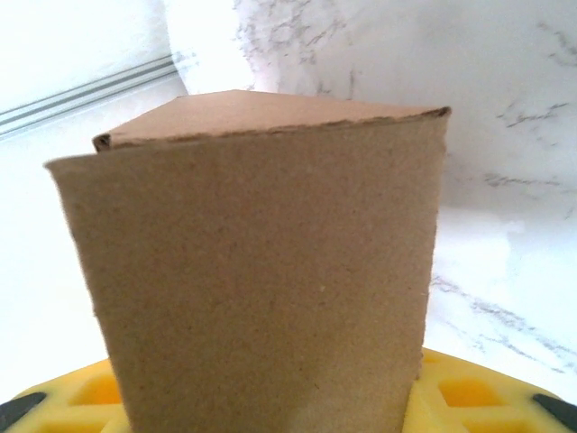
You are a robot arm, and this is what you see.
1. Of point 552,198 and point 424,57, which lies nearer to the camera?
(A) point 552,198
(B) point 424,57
A
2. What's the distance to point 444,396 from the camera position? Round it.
3 inches.
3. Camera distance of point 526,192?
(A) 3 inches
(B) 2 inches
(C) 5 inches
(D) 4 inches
C
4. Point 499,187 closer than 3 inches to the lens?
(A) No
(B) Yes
A
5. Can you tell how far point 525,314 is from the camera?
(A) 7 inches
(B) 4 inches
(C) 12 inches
A
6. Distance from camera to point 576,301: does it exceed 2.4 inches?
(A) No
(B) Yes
B
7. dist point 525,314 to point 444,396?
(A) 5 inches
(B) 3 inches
A
